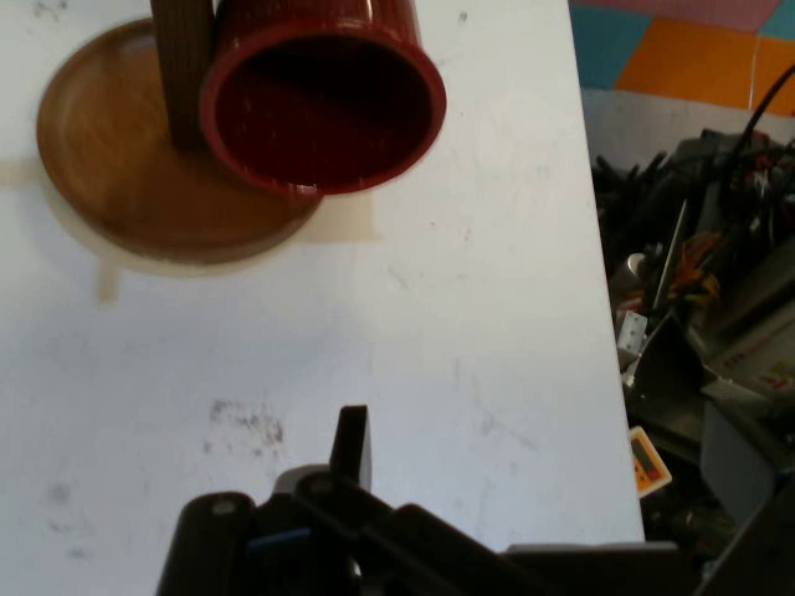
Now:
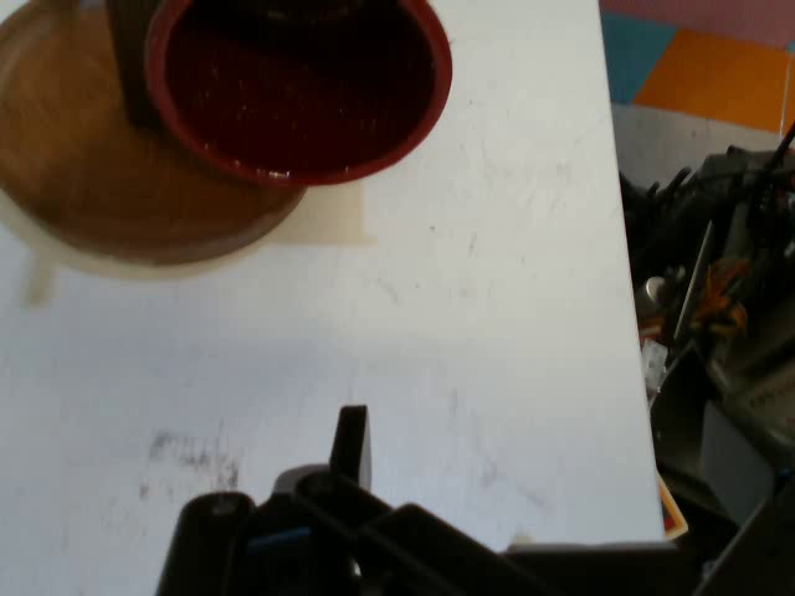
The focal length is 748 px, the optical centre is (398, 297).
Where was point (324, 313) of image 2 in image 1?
[345, 300]
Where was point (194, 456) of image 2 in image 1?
[246, 417]
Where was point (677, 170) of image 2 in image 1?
[655, 154]
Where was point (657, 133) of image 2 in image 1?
[638, 116]
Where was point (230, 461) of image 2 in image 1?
[275, 421]
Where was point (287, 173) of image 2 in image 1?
[313, 186]
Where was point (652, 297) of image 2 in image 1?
[634, 271]
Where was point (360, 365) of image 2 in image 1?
[377, 342]
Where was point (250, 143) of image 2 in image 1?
[279, 162]
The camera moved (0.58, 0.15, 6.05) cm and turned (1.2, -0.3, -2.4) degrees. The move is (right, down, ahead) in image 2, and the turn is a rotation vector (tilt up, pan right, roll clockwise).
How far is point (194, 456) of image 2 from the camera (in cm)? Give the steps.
Match in image 1: (246, 417)
Lens distortion: small
With the camera's turn undone = (246, 417) rotated by (-1.2, 0.3, 2.4) degrees = (244, 427)
Parallax in x = 244 - 194 = 50 px
Pixels from centre = 244 - 398 = -154 px
Depth = (focal length × move right - pixels from centre × move ahead) / parallax = (748 × 0.58 - (-154) × 6.05) / 50 = (433.84 - (-931.7)) / 50 = 1365.54 / 50 = 27.3 cm
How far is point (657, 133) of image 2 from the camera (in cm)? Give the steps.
Match in image 1: (638, 116)
Lens distortion: small
With the camera's turn undone = (638, 116) rotated by (-1.2, 0.3, 2.4) degrees = (648, 142)
Parallax in x = 648 - 657 = -9 px, too small to triangulate
Depth ≈ 116.4 cm
